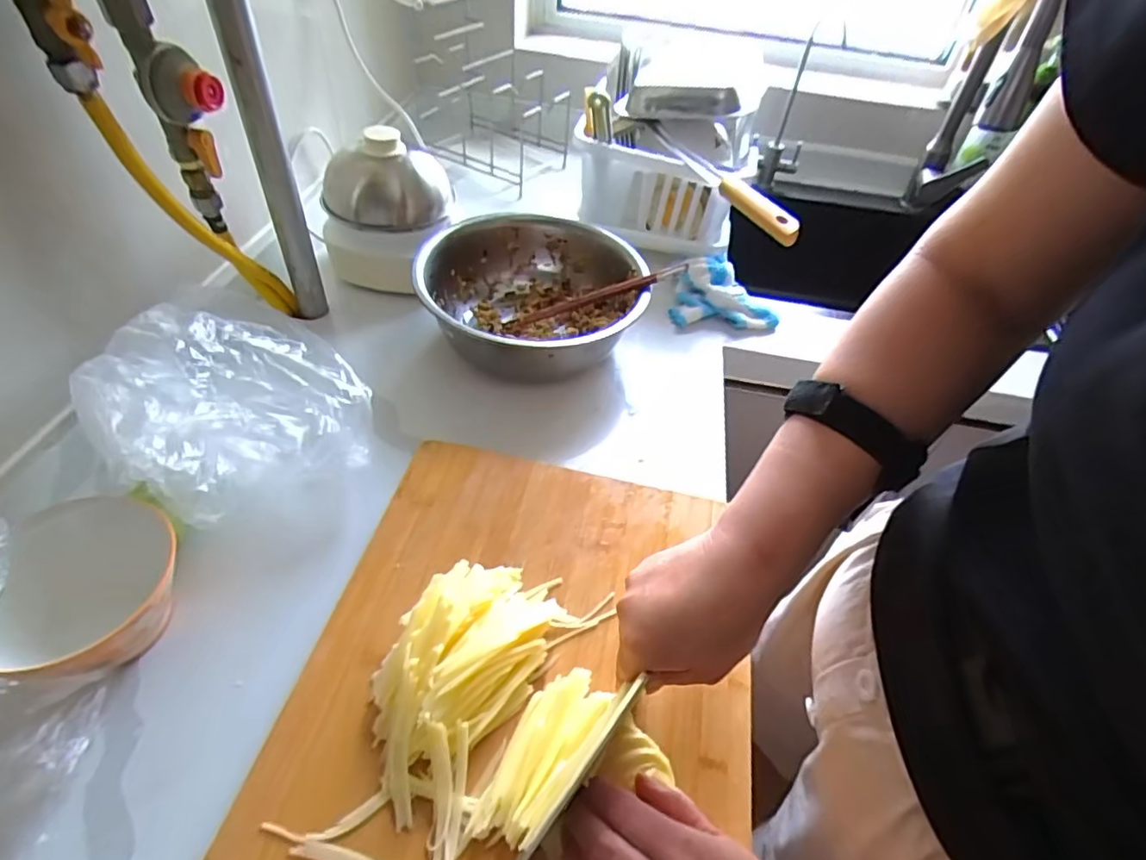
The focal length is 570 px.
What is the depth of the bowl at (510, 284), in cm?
68.6
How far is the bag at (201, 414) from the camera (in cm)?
48.9
